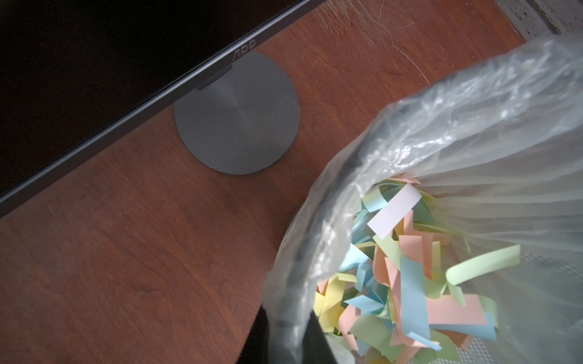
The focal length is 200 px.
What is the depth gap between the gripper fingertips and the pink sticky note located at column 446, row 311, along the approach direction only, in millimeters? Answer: It's 37 mm.
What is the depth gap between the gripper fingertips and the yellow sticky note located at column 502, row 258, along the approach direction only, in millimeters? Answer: It's 55 mm.
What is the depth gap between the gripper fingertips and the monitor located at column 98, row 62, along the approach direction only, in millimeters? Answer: It's 72 mm.
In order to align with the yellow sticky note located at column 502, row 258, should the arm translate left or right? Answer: It's right for the yellow sticky note located at column 502, row 258.
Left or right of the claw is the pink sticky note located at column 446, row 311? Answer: That's right.
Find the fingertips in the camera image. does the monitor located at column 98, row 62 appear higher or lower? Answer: The monitor located at column 98, row 62 is higher in the camera image.
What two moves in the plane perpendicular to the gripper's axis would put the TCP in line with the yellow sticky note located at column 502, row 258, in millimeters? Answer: In gripper coordinates, pointing the fingers straight at the yellow sticky note located at column 502, row 258 calls for a shift of 167 mm right and 32 mm down.
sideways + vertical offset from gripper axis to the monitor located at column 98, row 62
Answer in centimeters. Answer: The sideways and vertical offset from the gripper's axis to the monitor located at column 98, row 62 is 11.0 cm left and 9.4 cm up.
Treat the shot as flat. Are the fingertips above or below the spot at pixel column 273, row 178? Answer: In the shot, the fingertips are below the spot at pixel column 273, row 178.
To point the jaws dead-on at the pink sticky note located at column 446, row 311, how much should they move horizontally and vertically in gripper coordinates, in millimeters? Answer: The in-plane displacement from the gripper axis to the pink sticky note located at column 446, row 311 amounts to 123 mm right and 66 mm down.
